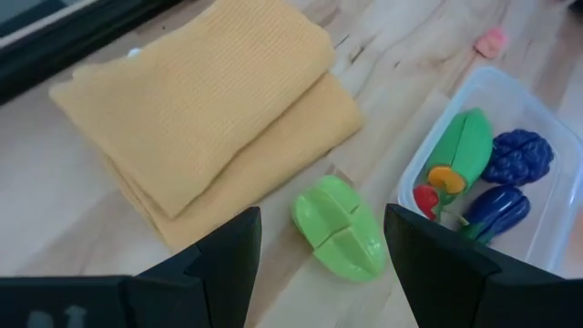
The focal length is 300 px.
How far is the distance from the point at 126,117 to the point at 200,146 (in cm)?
4.6

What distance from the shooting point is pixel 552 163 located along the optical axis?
0.261m

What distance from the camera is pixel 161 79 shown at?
0.196 meters

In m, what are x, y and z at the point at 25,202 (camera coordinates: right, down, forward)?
(-0.167, 0.022, 0.182)

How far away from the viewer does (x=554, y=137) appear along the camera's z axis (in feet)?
0.846

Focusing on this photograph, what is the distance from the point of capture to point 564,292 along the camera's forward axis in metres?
0.042

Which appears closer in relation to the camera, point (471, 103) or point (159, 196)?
point (159, 196)

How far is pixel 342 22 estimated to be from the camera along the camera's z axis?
302 millimetres

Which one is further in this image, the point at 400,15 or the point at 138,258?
the point at 400,15

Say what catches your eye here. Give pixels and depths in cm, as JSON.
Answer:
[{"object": "tupperware", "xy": [536, 196], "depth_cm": 25.4}, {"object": "orange cloth", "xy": [205, 108], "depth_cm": 19.9}, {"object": "green toy vegetable", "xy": [340, 228], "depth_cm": 19.2}]

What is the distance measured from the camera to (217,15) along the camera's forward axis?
0.725ft

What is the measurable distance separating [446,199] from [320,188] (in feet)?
0.352

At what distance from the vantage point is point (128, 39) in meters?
0.232

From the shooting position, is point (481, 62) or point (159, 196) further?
point (481, 62)

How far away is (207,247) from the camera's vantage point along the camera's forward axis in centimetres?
7.2

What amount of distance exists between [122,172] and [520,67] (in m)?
0.433

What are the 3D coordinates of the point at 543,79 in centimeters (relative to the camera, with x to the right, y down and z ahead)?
(30.2, -10.6, 35.5)

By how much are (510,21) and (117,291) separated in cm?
50.1
